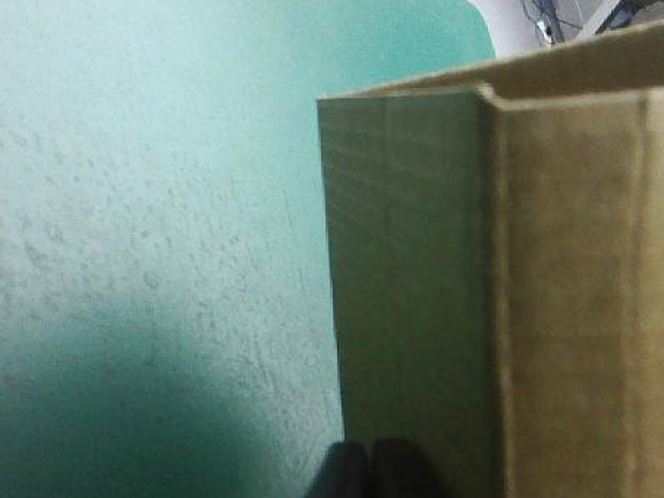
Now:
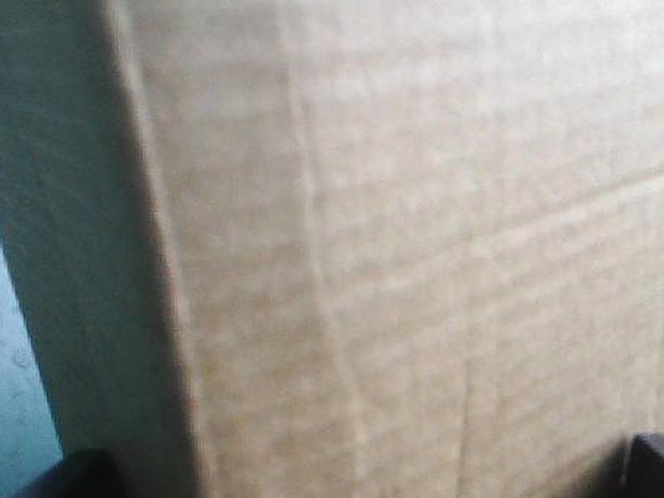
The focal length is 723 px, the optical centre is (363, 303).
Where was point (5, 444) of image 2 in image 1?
[151, 368]
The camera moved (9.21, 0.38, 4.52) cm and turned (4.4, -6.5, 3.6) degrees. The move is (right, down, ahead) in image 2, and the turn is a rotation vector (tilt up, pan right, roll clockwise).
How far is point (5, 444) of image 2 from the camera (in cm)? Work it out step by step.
In image 1: (151, 368)
Lens distortion: small
With the camera's turn undone = (151, 368) rotated by (-4.4, 6.5, -3.6) degrees = (242, 433)
Disparity in x = 242 - 5 = 237 px
Pixels from centre = 242 - 363 = -121 px
Depth = (focal length * move right - pixels from centre * move ahead) / disparity = (723 * 9.21 - (-121) * 4.52) / 237 = (6658.83 - (-546.92)) / 237 = 7205.75 / 237 = 30.4 cm
